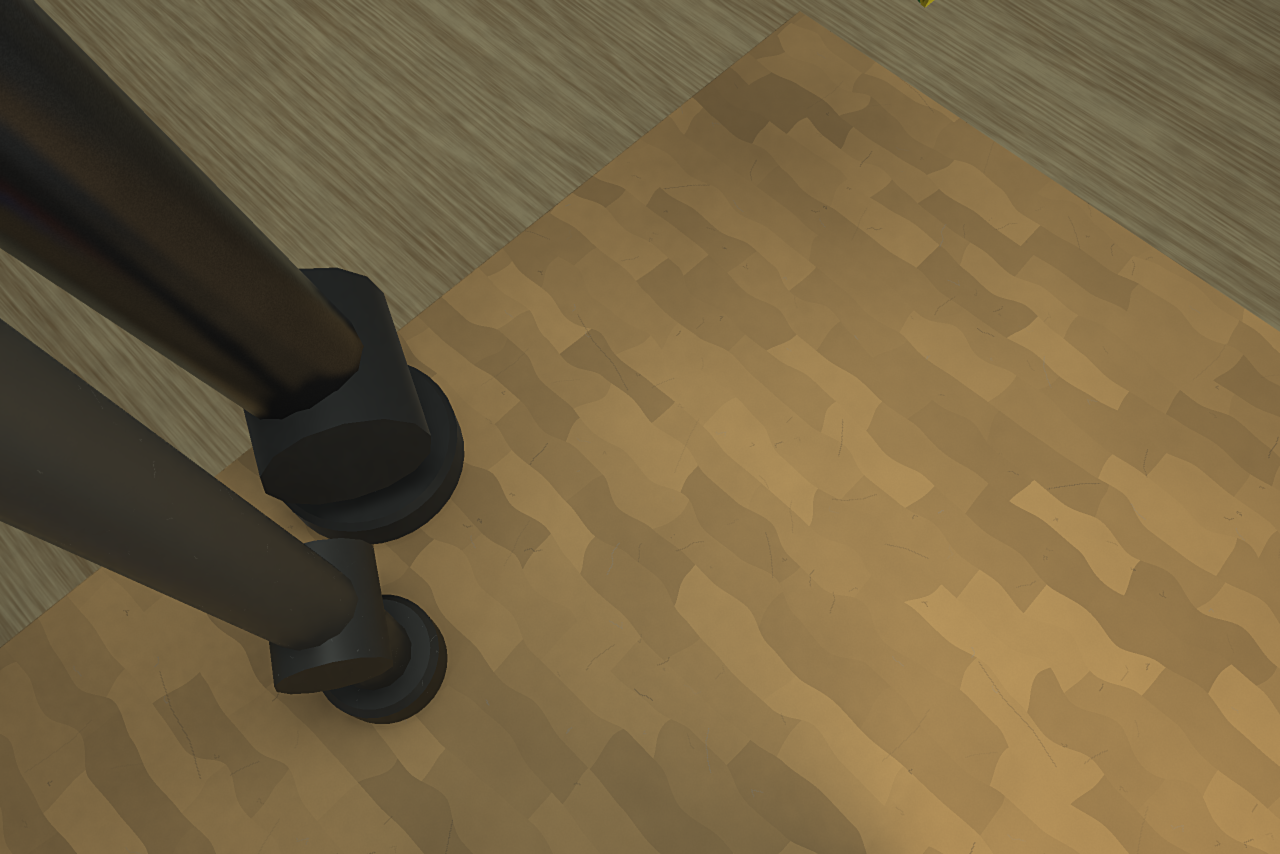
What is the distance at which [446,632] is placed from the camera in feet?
1.814

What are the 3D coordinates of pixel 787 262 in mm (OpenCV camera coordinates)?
(106, -118, 665)

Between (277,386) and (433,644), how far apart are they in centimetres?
17.6

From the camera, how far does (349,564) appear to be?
42.2 centimetres

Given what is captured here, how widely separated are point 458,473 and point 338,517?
7.8 centimetres

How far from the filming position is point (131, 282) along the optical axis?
33.4cm

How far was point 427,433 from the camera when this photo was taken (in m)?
0.489

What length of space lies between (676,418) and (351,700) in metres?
0.262

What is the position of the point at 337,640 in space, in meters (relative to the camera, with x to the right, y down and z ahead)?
(-0.132, 0.093, 0.402)

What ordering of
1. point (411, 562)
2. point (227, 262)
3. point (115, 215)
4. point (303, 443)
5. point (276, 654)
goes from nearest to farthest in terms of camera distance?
point (115, 215)
point (227, 262)
point (276, 654)
point (303, 443)
point (411, 562)

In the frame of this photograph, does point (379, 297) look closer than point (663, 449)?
Yes

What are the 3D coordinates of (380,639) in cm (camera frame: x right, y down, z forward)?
(-11.7, 9.6, 41.7)

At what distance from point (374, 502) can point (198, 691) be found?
0.484ft

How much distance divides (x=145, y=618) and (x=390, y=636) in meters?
0.191

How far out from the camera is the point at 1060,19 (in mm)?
1700

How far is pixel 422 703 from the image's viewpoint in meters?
0.522

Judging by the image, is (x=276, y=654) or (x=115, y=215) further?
(x=276, y=654)

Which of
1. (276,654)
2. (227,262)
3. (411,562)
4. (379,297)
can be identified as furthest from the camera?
(411,562)

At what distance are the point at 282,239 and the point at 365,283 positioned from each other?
3.564 feet

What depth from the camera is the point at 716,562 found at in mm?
572

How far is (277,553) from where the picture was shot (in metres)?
0.335

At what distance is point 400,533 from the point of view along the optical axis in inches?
22.33

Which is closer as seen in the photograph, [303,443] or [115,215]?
[115,215]
